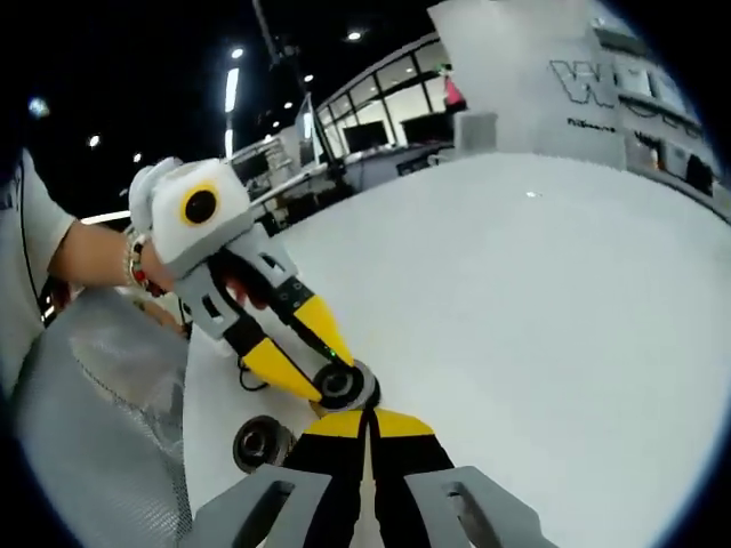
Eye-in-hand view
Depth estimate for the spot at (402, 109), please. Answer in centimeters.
308.6 centimeters

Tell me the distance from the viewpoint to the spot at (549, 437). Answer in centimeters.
7.9 centimeters

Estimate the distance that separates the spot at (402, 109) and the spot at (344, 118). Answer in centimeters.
163.1 centimeters

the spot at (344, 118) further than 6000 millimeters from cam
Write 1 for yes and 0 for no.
0

